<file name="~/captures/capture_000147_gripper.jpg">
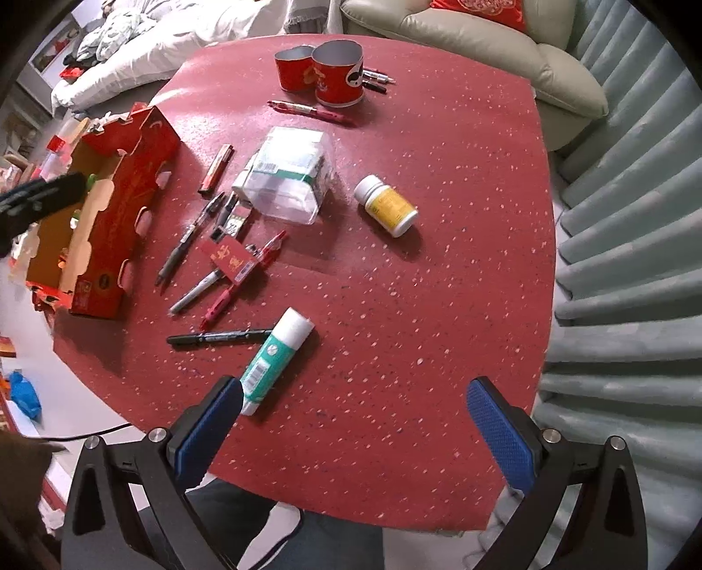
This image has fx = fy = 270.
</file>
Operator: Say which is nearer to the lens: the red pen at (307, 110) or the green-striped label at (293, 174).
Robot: the green-striped label
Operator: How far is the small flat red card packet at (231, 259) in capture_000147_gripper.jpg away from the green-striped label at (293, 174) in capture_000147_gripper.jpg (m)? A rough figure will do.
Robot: 0.10 m
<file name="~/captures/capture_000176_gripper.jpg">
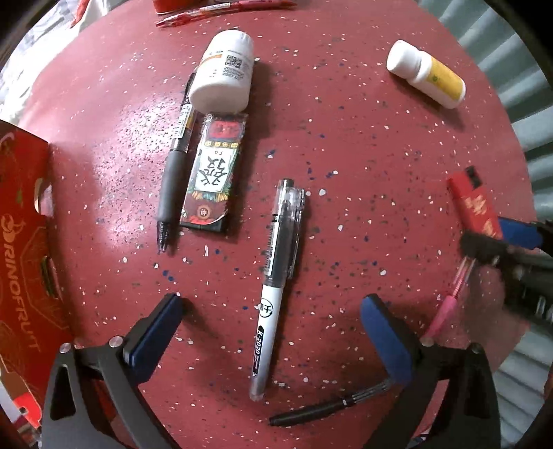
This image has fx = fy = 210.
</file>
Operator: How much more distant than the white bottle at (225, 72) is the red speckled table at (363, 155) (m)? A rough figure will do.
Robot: 0.03 m
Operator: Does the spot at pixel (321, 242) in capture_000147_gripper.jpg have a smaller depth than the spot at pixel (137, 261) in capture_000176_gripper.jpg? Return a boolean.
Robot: false
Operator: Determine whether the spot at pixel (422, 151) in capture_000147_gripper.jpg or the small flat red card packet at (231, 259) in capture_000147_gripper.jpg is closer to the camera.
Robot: the small flat red card packet at (231, 259) in capture_000147_gripper.jpg
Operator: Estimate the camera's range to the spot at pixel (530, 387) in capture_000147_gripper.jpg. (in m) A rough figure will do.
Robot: 0.24 m
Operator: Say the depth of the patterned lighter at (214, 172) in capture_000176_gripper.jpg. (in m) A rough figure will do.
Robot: 0.10 m
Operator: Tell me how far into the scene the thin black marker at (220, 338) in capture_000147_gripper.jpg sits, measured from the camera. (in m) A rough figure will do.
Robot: 0.25 m
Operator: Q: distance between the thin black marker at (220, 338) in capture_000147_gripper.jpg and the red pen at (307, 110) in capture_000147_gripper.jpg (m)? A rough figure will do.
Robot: 0.30 m
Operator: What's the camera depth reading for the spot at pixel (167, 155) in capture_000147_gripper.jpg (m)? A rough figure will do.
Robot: 0.28 m
